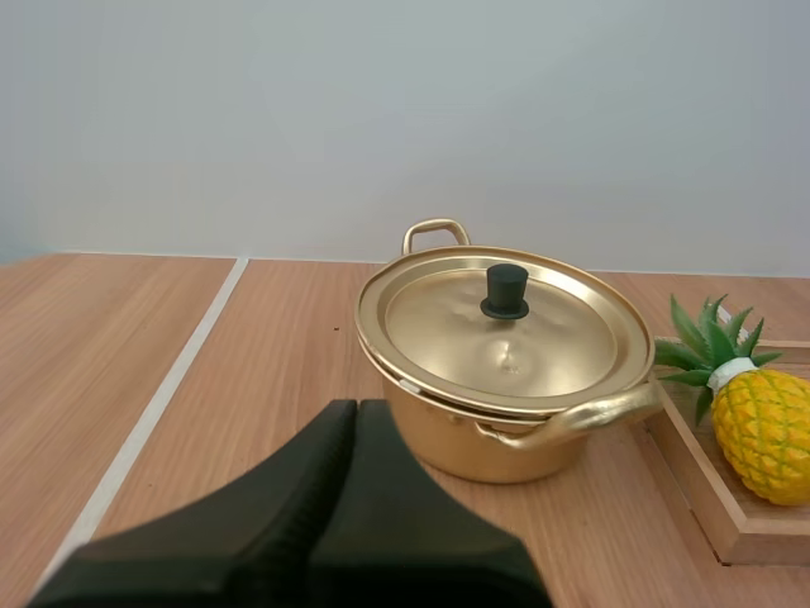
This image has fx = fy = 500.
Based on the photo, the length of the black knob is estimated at 31 mm.
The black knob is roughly 20 mm across.
